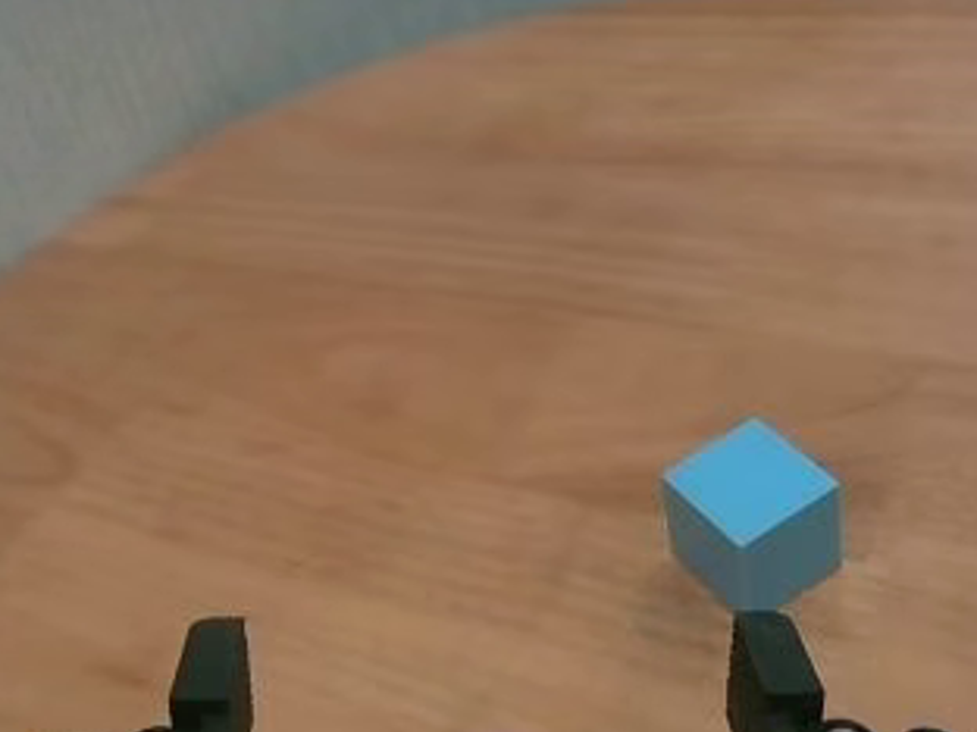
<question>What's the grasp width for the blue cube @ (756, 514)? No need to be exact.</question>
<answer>around 4 centimeters</answer>
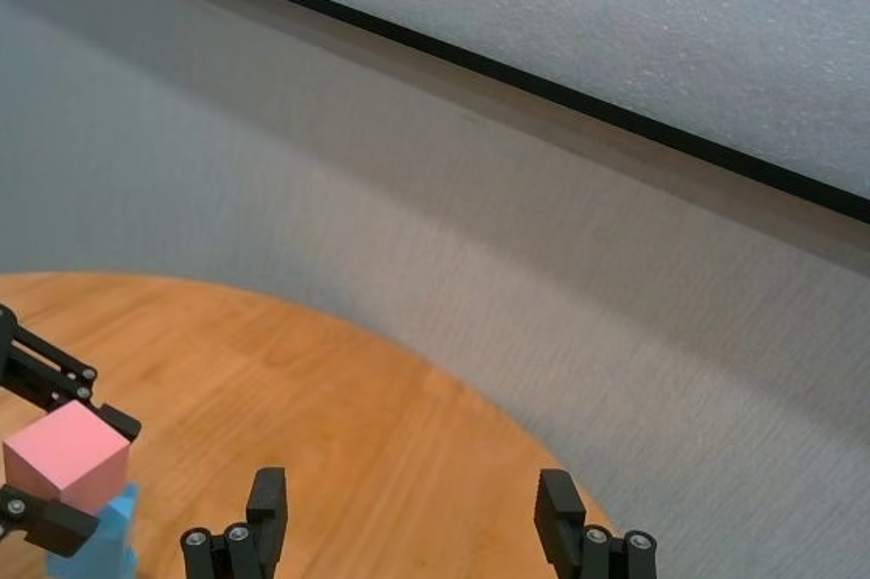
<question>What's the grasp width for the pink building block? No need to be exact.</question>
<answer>around 4 centimeters</answer>
